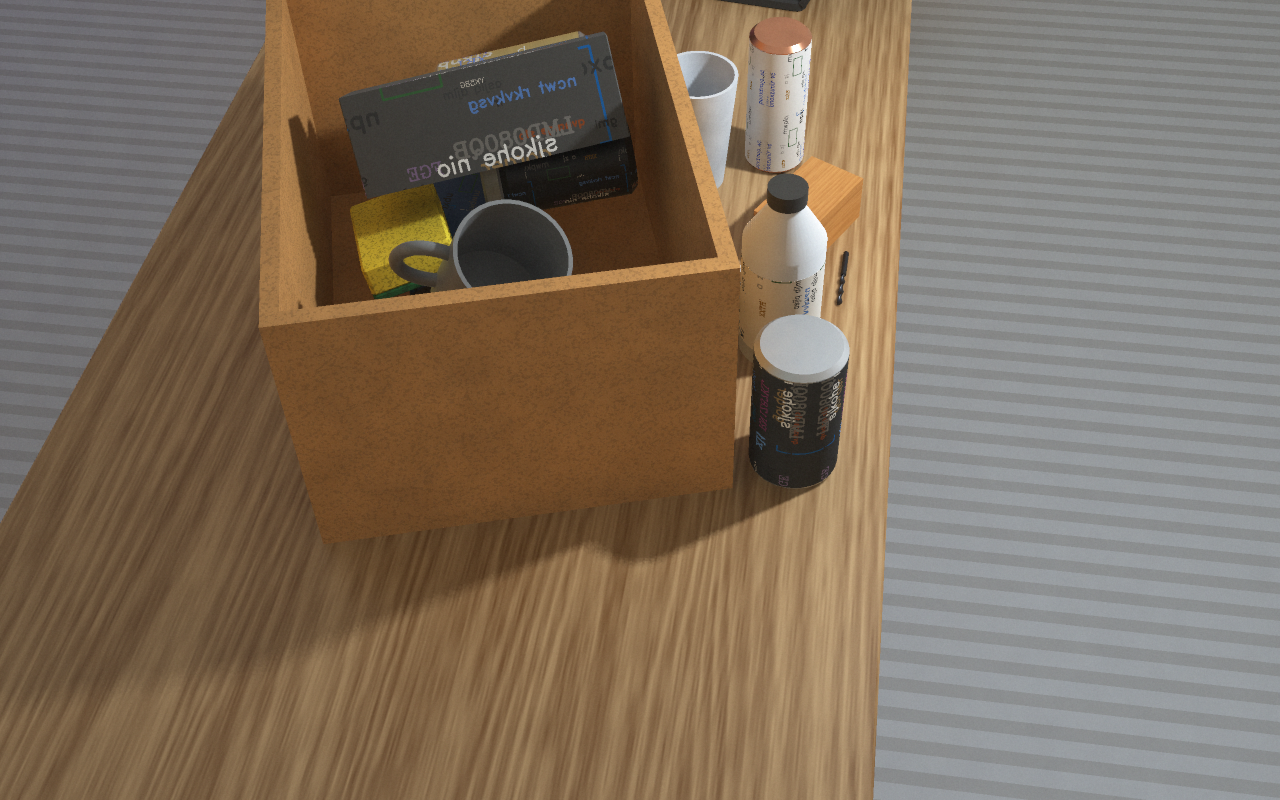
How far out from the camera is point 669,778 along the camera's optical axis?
94.0cm

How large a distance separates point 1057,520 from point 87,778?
4.707 feet

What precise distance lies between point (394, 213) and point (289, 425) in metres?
0.242

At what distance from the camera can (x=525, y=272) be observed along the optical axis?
108.4cm

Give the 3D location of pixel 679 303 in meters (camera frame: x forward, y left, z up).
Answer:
(0.949, -0.025, 0.062)

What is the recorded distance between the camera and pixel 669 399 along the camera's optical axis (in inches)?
39.96

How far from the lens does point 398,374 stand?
3.139ft

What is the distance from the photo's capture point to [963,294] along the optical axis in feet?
7.699

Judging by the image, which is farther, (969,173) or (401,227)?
(969,173)

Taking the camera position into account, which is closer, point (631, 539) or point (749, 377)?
point (631, 539)

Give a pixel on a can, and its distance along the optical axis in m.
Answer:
[777, 94], 1.272 m

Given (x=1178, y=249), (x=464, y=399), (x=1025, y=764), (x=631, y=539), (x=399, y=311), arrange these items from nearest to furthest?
(x=399, y=311) < (x=464, y=399) < (x=631, y=539) < (x=1025, y=764) < (x=1178, y=249)

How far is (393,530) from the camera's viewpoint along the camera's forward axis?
1072 millimetres

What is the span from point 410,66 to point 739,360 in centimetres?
37.1

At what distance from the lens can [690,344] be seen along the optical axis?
0.979 metres

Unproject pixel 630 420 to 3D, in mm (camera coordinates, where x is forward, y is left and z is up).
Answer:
(1025, 7, -14)

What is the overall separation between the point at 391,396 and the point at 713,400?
0.719 ft

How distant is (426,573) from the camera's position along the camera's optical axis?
105.2cm
